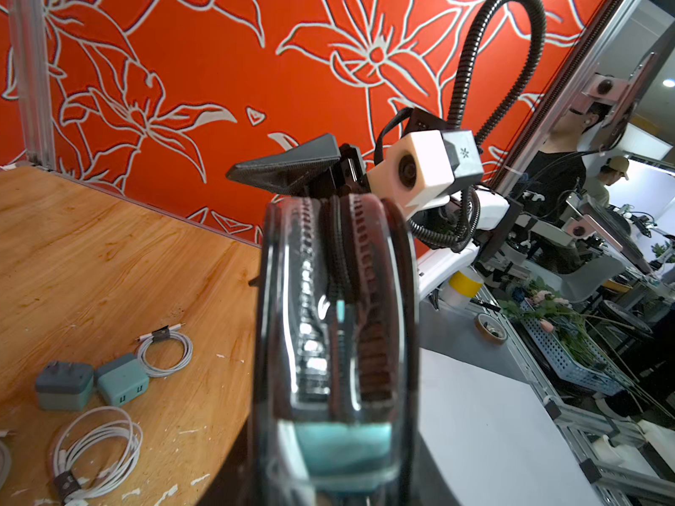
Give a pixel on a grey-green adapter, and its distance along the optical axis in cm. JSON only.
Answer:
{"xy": [63, 385], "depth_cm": 29.6}

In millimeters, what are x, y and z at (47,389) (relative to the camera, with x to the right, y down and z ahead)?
(-297, 131, 293)

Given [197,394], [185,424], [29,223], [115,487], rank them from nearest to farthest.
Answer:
[115,487] < [185,424] < [197,394] < [29,223]

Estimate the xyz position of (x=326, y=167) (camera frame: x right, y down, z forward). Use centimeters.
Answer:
(-0.8, -6.1, 21.1)

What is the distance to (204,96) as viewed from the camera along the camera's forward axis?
1.973 feet

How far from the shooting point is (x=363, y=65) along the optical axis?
570 millimetres

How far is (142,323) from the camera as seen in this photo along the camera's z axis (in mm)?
424

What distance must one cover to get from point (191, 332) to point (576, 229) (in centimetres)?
87.2

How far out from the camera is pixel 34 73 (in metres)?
0.57

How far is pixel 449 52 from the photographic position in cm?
55.8

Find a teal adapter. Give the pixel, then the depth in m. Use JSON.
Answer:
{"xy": [122, 385], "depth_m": 0.332}

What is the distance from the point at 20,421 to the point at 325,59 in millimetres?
668

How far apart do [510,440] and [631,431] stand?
388mm

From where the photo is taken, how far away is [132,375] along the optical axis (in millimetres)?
343

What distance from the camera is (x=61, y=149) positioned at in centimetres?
65.7

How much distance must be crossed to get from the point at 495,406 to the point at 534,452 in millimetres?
83

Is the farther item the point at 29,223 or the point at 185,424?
the point at 29,223

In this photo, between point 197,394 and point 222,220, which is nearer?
point 197,394

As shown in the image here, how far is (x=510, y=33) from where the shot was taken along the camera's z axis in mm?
542

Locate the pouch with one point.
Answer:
(334,307)
